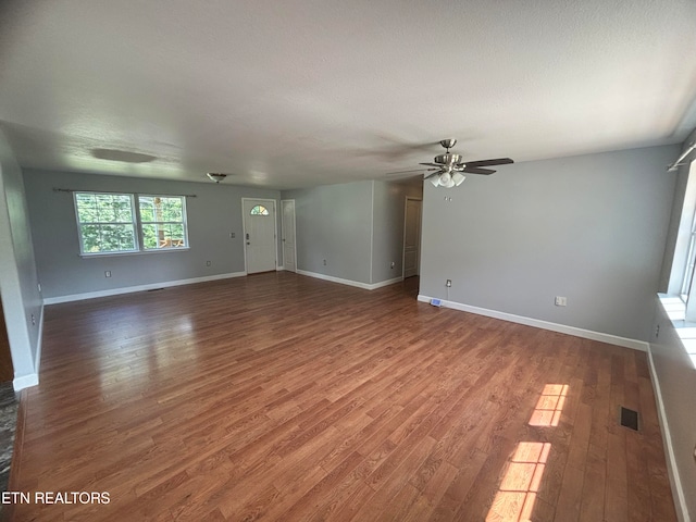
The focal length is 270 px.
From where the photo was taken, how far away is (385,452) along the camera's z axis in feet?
6.01

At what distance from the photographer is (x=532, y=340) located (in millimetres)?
3514

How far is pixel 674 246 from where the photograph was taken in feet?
8.85

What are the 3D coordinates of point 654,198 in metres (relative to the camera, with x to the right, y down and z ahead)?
(3.43, -0.70, 3.06)

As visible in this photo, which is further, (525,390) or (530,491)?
(525,390)

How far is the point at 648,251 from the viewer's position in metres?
3.13

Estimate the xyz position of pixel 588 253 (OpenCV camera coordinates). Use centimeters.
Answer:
(306, -9, 347)

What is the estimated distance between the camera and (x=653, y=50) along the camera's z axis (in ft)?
4.32

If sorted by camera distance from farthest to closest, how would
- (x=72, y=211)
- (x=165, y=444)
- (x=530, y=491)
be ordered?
(x=72, y=211), (x=165, y=444), (x=530, y=491)

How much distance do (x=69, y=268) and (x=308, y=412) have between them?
18.8 ft

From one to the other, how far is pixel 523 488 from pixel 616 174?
11.8 ft

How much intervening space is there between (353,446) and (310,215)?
19.3 feet

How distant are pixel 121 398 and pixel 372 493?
2.27 meters

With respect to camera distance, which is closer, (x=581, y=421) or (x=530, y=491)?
(x=530, y=491)

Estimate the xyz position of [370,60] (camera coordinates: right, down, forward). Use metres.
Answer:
(0.12, -1.04, 1.42)

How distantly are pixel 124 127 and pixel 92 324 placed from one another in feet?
10.4

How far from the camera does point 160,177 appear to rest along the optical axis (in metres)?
5.62

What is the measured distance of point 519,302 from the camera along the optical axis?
4.07m

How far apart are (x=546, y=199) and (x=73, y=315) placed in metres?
7.31

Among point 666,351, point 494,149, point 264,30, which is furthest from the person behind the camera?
point 494,149

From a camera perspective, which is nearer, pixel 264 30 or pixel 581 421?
pixel 264 30

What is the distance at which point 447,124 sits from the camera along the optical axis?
233 cm

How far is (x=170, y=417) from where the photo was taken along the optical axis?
7.09 feet
